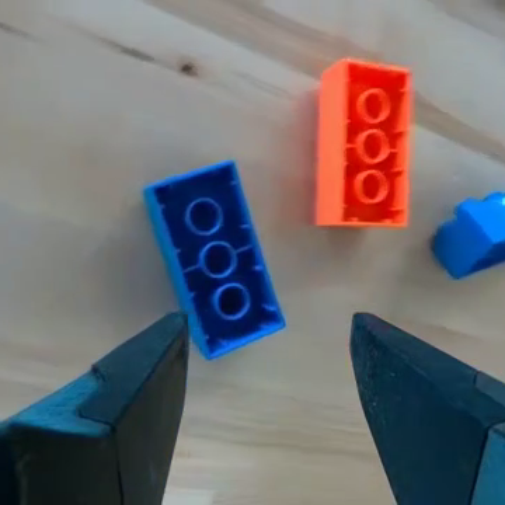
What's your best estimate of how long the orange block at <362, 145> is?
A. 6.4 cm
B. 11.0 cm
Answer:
A
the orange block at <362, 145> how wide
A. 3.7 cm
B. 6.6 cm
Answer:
A
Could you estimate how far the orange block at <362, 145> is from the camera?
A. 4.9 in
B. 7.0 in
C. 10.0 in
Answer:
B
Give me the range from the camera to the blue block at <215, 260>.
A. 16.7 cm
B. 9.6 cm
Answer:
A
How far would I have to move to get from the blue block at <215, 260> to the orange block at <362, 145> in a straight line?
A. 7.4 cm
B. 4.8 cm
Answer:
A
